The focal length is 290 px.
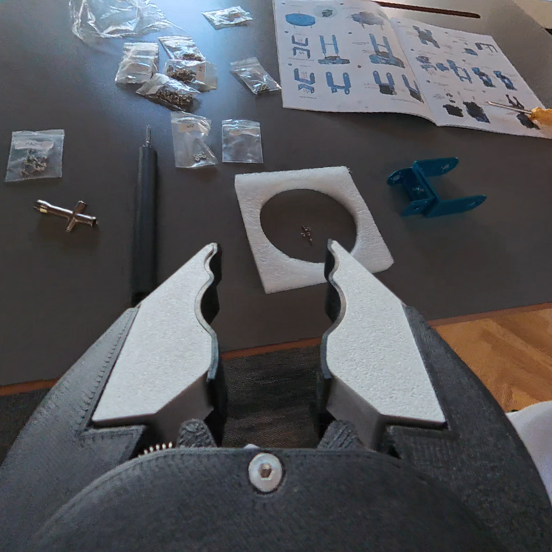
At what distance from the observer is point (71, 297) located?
8.13 inches

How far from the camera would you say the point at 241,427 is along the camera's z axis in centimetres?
110.0

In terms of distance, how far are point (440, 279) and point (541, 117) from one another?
35.5 centimetres

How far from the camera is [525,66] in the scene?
0.50 meters

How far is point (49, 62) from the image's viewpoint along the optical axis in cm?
31.1

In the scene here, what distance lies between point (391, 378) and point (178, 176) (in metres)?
0.26

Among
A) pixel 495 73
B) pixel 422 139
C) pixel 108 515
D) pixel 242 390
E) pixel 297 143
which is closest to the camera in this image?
pixel 108 515

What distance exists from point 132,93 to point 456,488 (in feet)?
1.31

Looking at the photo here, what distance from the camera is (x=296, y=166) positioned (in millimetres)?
303

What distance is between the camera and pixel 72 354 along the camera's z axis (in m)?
0.19

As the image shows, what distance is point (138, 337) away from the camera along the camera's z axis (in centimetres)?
8.2

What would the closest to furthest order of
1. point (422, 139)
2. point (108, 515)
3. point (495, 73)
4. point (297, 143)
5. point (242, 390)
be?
point (108, 515)
point (297, 143)
point (422, 139)
point (495, 73)
point (242, 390)

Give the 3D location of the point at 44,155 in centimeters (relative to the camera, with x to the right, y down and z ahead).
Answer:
(-20.8, -10.8, 25.6)

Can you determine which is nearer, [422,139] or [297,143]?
[297,143]

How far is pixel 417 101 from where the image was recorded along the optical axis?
377 mm

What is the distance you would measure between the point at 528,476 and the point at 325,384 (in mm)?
40

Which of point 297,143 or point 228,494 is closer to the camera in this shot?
point 228,494

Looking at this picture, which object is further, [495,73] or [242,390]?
[242,390]

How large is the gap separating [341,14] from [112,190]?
0.47 meters

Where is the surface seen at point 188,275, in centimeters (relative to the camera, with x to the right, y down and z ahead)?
(-3.2, 0.0, 10.7)

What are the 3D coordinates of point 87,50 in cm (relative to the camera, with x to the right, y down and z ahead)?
(-22.0, -26.2, 33.0)

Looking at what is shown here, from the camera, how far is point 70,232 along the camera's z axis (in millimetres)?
229

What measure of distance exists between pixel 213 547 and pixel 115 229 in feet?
0.79
